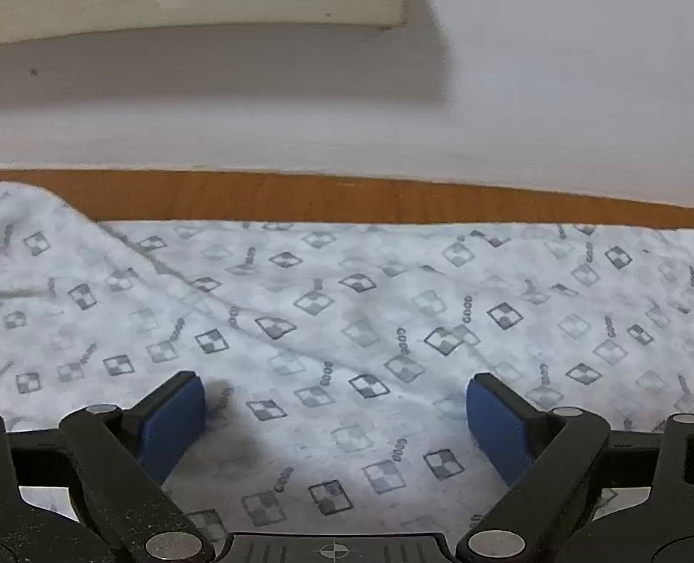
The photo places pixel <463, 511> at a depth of 12.0 cm.
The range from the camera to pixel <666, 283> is 18.6 cm.
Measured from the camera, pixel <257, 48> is 23.3 cm away.
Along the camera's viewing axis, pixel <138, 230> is 20.7 cm out.
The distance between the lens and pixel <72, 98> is 25.2 cm.
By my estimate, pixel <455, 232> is 20.7 cm from the camera.
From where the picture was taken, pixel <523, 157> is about 25.6 cm away.
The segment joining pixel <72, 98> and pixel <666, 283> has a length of 29.4 cm.
